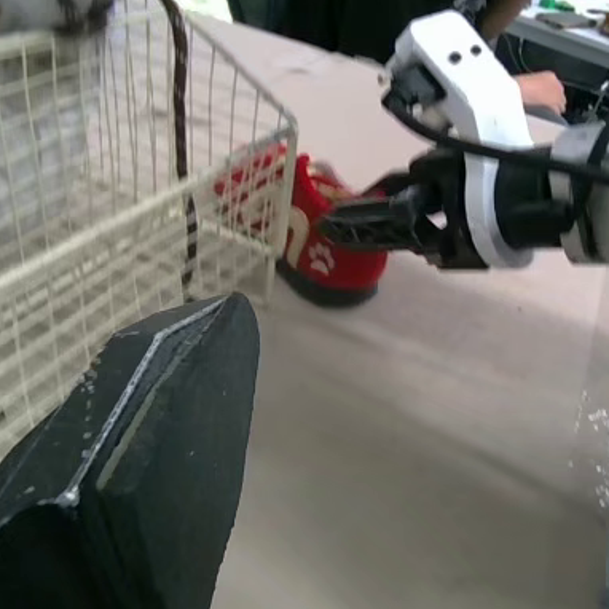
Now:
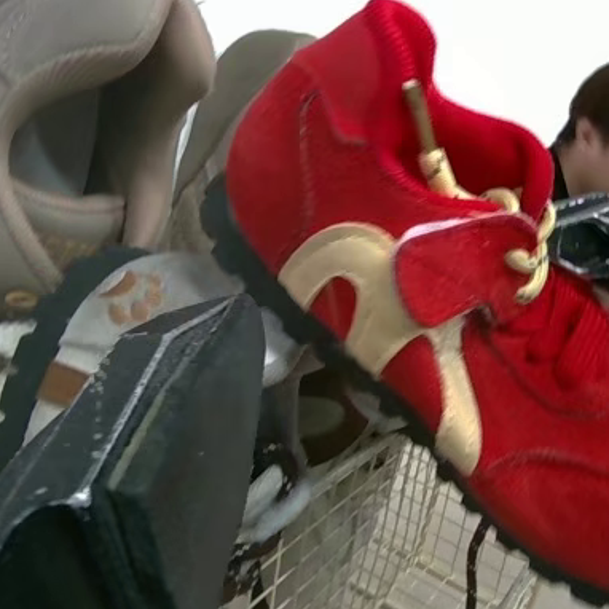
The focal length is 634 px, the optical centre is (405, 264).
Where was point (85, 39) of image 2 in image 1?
out of view
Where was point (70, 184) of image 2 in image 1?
out of view
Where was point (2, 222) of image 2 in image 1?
out of view
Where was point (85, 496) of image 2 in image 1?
on the gripper
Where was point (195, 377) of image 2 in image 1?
on the gripper
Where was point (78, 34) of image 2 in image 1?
out of view
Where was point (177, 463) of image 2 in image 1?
on the gripper
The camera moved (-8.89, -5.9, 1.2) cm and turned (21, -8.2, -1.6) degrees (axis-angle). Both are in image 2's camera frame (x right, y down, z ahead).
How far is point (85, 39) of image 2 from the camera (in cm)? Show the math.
Match in image 1: out of view, so can't triangulate
Depth by eye ≈ 15.5 cm
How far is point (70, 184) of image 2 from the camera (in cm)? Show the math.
Match in image 1: out of view, so can't triangulate
Depth by eye ≈ 18.6 cm
